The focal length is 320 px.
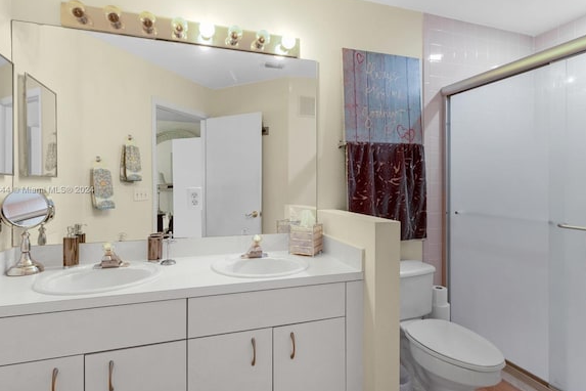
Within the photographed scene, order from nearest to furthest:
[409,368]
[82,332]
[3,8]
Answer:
[82,332] < [3,8] < [409,368]

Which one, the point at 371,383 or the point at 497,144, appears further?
the point at 497,144

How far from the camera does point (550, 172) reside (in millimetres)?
1889

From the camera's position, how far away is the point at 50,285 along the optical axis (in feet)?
4.28

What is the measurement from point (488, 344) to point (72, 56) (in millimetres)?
2565

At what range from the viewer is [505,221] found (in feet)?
7.17

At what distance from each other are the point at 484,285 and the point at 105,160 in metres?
2.54

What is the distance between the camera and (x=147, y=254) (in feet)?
5.49

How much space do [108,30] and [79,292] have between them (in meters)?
1.30

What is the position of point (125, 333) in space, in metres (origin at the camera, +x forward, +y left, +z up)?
(1.19, 0.62, -0.51)

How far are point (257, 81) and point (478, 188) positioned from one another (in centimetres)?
171

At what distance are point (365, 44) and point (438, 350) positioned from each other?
187 cm

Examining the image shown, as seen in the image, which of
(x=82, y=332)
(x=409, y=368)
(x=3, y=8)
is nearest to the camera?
(x=82, y=332)

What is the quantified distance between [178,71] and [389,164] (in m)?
1.42

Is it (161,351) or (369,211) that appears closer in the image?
(161,351)

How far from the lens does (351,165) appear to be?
2.04 meters

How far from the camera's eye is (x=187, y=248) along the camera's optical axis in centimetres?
178

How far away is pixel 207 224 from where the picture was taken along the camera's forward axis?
181cm

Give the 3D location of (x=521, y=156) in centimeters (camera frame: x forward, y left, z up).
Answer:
(210, -150, 26)

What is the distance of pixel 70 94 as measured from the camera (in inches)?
60.9

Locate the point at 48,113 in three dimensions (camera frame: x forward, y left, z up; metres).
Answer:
(1.53, 1.18, 0.40)

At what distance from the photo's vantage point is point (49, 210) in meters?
1.51

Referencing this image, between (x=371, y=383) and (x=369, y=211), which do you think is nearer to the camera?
(x=371, y=383)
